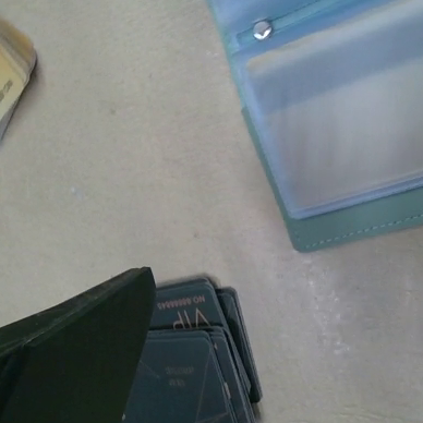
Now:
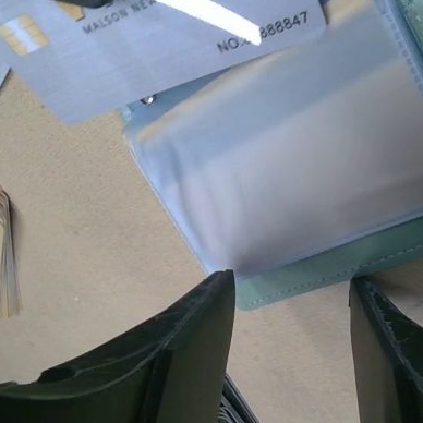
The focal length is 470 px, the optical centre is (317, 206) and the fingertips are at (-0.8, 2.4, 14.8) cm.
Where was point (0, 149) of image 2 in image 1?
[54, 2]
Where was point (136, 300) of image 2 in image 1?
[157, 198]
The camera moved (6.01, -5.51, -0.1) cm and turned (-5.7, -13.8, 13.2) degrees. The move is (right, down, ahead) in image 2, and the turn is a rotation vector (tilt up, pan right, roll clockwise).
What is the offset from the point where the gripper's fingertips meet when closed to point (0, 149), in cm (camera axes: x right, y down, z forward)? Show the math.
Same point in image 1: (54, 2)
Lens distortion: small
Corrected for the turn = (54, 2) rotated by (5.7, 13.8, -13.2) degrees = (139, 20)
Shift in x = 139 - 0 = 139 px
Pixels from centre = 139 - 317 = -178 px
Depth = (focal length * move right - pixels from centre * move ahead) / shift = (470 * 6.01 - (-178) * (-0.1)) / 139 = (2824.7 - 17.8) / 139 = 2806.9 / 139 = 20.2 cm
Right of the camera ≈ -13.8 cm
Down from the camera ≈ -2.5 cm
From the fingertips = (right, down, depth) - fingertips = (-13.8, -2.5, 20.2) - (-0.8, 2.4, 14.8) = (-13.0, -4.9, 5.4) cm
Between the fingers? no
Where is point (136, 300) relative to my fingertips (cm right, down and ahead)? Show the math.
Same point in image 1: (157, 198)
Lens distortion: small
Corrected for the turn = (157, 198) rotated by (5.7, 13.8, -13.2) degrees = (272, 175)
Shift in x = 272 - 136 = 136 px
Pixels from centre = 272 - 317 = -45 px
Depth = (focal length * move right - pixels from centre * move ahead) / shift = (470 * 6.01 - (-45) * (-0.1)) / 136 = (2824.7 - 4.5) / 136 = 2820.2 / 136 = 20.7 cm
Right of the camera = (x - centre x) * depth / focal length = (136 - 317) * 20.7 / 470 = -8.0 cm
Down from the camera = (y - centre y) * depth / focal length = (300 - 206) * 20.7 / 470 = 4.1 cm
From the fingertips = (right, down, depth) - fingertips = (-8.0, 4.1, 20.7) - (-0.8, 2.4, 14.8) = (-7.2, 1.7, 5.9) cm
Between the fingers? no
